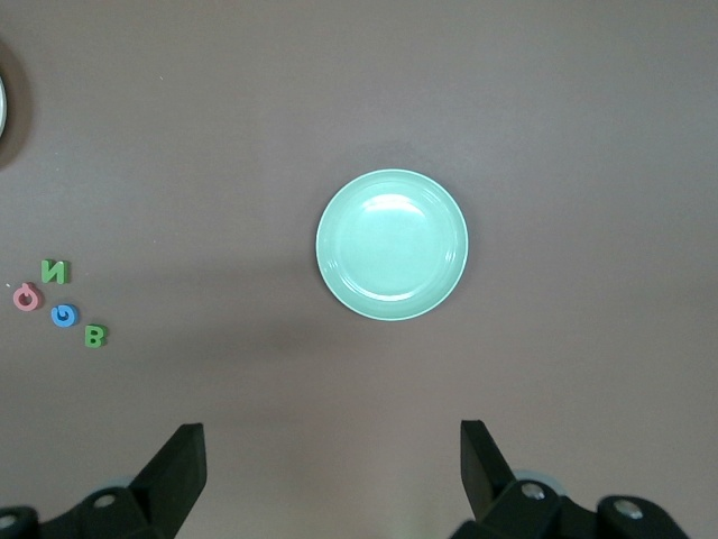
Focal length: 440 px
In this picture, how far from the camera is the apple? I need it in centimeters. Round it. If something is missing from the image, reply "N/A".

N/A

